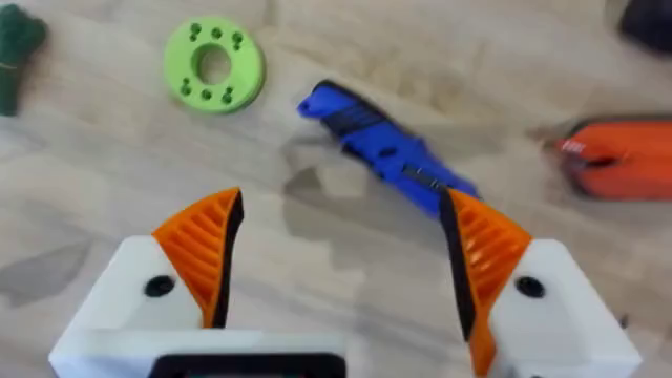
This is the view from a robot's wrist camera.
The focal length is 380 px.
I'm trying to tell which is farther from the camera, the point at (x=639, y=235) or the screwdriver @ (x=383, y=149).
The point at (x=639, y=235).

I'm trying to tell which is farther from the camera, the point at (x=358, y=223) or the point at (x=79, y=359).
The point at (x=358, y=223).

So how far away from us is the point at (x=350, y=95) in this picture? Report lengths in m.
Approximately 0.346 m.

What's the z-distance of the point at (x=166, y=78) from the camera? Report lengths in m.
Approximately 0.369 m.

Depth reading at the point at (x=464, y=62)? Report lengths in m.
Approximately 0.376 m.

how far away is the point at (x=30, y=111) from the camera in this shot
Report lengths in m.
Approximately 0.369 m.

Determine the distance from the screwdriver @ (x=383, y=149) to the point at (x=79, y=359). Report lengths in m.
Approximately 0.278 m.

